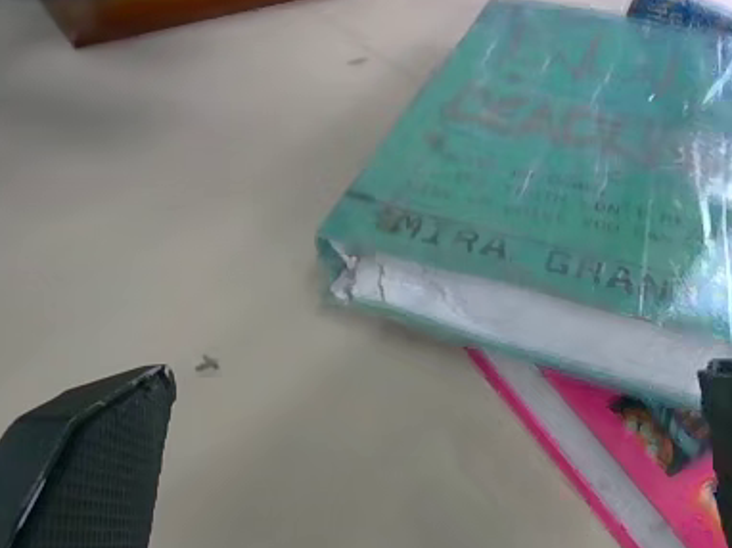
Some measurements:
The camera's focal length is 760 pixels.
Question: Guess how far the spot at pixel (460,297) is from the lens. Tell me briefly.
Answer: Close to 266 mm.

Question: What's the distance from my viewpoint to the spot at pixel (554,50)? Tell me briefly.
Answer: Roughly 368 mm.

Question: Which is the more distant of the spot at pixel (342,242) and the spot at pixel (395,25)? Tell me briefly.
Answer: That's the spot at pixel (395,25).

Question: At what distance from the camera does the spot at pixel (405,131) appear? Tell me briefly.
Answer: Depth: 315 mm.

